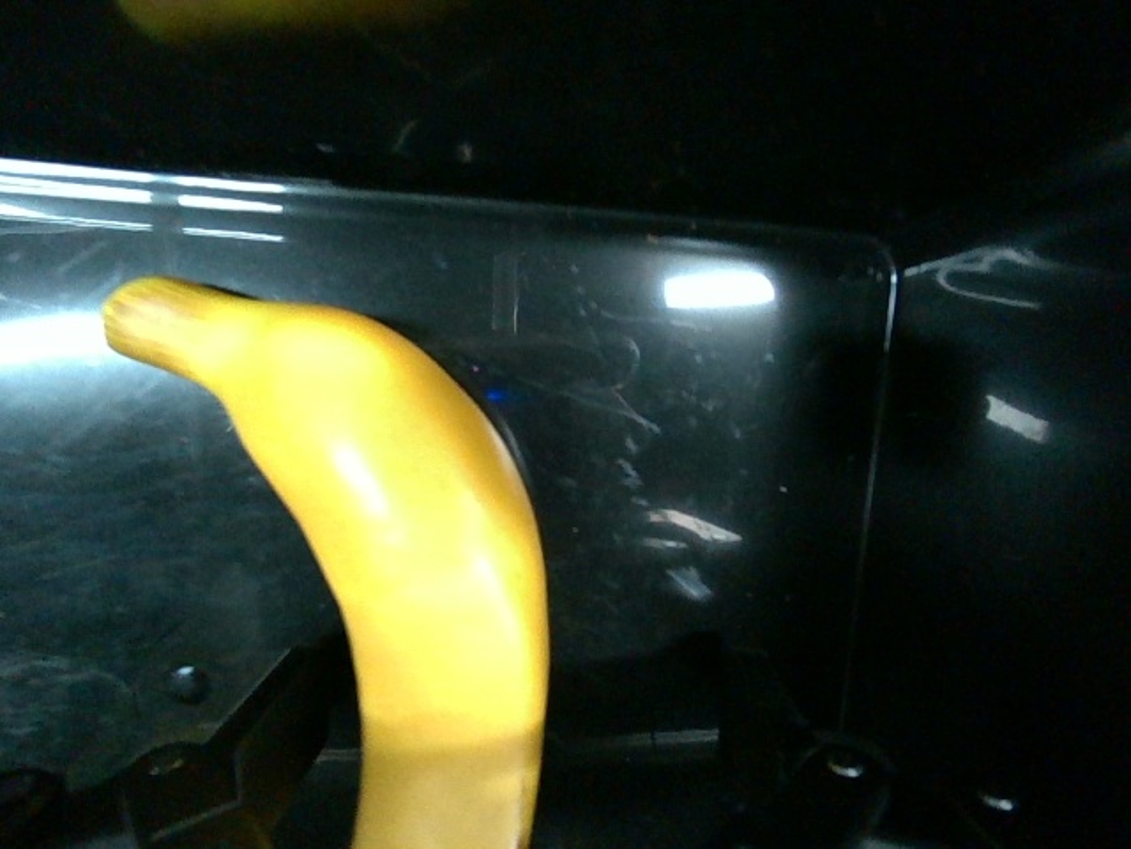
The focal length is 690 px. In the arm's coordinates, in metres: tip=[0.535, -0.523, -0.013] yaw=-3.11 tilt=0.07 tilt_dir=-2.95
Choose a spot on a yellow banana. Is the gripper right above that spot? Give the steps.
Yellow banana: pixel (394, 473)
Spot straight below the gripper: (528, 691)
Gap right in the image: about -0.020 m
Gap up in the image: about 0.060 m
Image right, in the arm's axes = (cos(yaw), sin(yaw)) = (cos(-3.11), sin(-3.11)) = (-1.000, -0.032)
Image up, in the arm's axes = (-sin(yaw), cos(yaw)) = (0.032, -1.000)
Move = gap right * image right + gap up * image up = -0.020 * (-1.000, -0.032) + 0.060 * (0.032, -1.000) = (0.022, -0.059) m
Goal = tip + move = (0.535, -0.523) + (0.022, -0.059) = (0.557, -0.582) m
Length of the move = sqrt(0.022^2 + (-0.059)^2) = 0.063 m
Lined up (within 0.02 m)? 0.063 >= 0.02, so no
